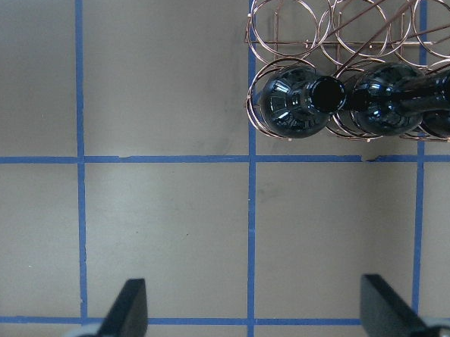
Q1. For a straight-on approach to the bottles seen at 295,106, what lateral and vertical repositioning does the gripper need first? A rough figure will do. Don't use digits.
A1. Five centimetres right; nine centimetres up.

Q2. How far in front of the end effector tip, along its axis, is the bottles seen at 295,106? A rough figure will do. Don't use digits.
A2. Fifteen centimetres.

